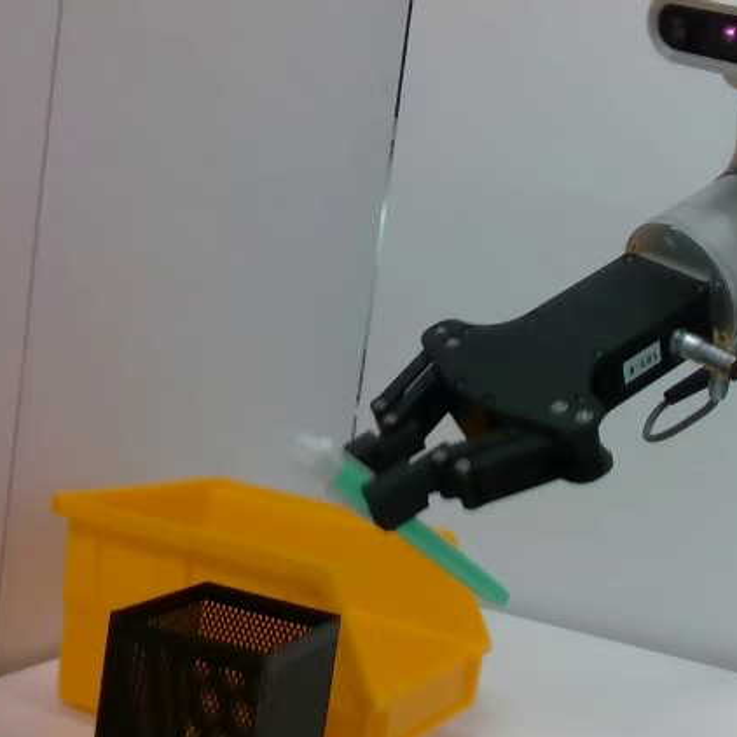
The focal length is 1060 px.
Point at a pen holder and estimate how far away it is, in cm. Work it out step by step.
Pixel: (219, 673)
Endpoints: (101, 700), (324, 731)
Size in the image = √((324 - 101)² + (731 - 700)²) = 225 px
Physical size ≈ 9.6 cm
Distance from the camera = focal length · physical size / size in the image = 1060 · 9.6 / 225 = 45.2 cm
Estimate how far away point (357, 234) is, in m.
0.947
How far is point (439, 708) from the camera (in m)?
0.582
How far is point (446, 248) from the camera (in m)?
0.958
